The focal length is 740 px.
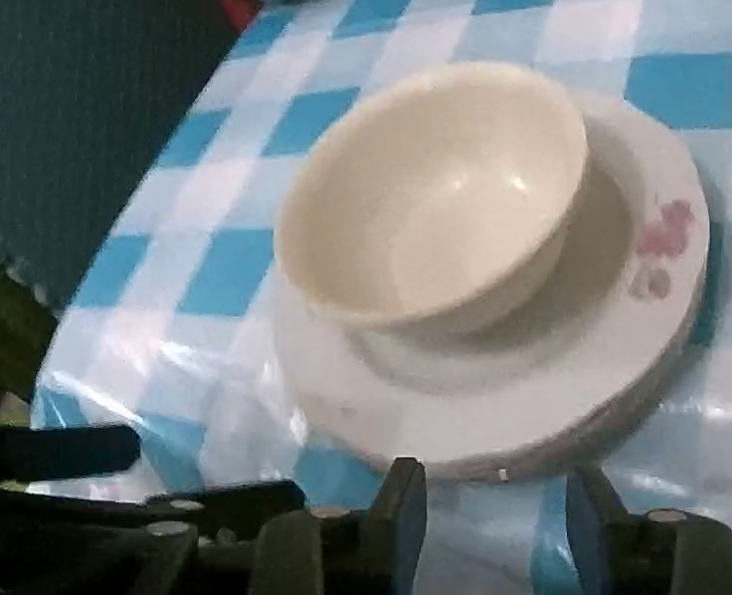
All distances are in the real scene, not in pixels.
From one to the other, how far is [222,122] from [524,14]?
0.219 meters

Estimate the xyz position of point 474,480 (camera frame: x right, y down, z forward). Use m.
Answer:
(0.036, 0.062, 0.245)

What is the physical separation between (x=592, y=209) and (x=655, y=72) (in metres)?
0.121

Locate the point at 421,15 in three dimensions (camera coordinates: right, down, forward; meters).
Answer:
(0.032, -0.187, 0.468)

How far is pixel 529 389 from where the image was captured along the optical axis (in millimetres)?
236

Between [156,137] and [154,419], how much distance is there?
26.83 inches

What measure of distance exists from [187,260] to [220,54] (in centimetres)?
72.2

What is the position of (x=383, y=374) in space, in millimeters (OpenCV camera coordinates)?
(6, 28, 272)

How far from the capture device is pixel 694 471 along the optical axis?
22.4 centimetres

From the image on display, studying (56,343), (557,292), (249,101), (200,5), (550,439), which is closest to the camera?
(550,439)

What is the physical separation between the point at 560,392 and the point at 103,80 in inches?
32.17

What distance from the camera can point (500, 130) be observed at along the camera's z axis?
0.276 metres

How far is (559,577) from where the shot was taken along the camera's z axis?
0.233 meters

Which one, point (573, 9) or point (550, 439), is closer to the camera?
point (550, 439)

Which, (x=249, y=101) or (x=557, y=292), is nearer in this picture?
(x=557, y=292)

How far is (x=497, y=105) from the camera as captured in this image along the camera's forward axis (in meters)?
0.271

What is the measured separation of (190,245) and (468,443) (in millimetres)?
252

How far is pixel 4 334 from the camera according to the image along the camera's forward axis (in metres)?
0.846

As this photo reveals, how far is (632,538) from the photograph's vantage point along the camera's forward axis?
9.1cm

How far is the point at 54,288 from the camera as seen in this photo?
2.793 feet

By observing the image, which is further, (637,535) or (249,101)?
(249,101)

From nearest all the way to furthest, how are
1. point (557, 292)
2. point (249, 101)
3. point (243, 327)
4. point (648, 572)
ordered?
point (648, 572), point (557, 292), point (243, 327), point (249, 101)

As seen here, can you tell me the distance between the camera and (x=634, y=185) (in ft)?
0.858
